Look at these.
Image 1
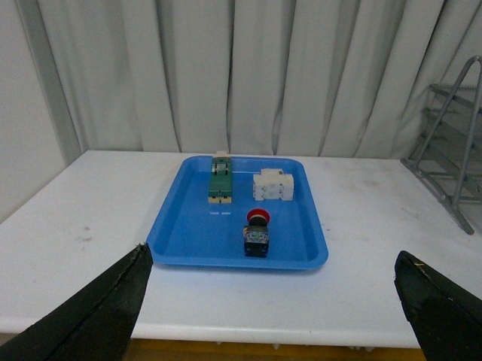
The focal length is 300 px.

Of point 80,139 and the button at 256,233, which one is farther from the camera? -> point 80,139
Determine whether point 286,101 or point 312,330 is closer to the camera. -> point 312,330
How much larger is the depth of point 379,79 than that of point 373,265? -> ~193 mm
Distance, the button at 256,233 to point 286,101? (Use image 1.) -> ~326 mm
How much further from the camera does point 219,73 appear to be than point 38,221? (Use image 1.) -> ~89 mm
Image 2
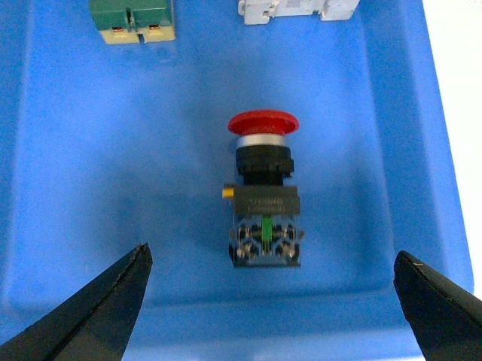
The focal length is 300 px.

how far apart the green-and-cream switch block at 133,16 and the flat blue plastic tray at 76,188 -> ~104 mm
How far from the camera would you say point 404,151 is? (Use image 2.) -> ~169 mm
